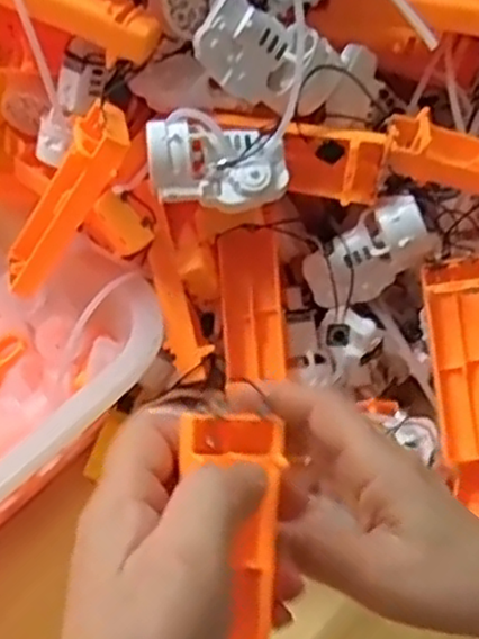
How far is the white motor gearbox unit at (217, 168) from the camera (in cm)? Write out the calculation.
Endpoints: (146, 151), (289, 176)
Actual size ≈ 7.2 cm
Size in pixels = sqrt((289 - 146)^2 + (176 - 151)^2) = 145 px
Focal length ≈ 790 px
Distance = focal length * actual size / size in pixels = 790 * 7.2 / 145 = 39.2 cm
